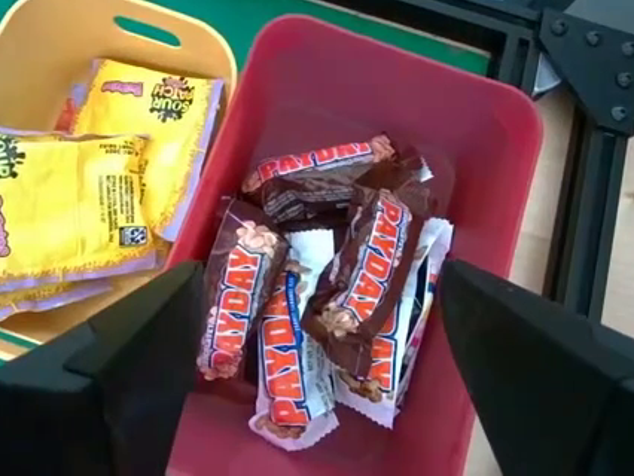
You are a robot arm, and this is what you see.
If a reach ended at the brown PayDay bar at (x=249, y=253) instead of the yellow Sour Patch packet at (x=49, y=186), which way must the arm go to fix it, right or left?
[A] right [B] left
[B]

Would the yellow Sour Patch packet at (x=49, y=186) mostly fit inside a crop of the image's left half?
[A] yes [B] no
[A]

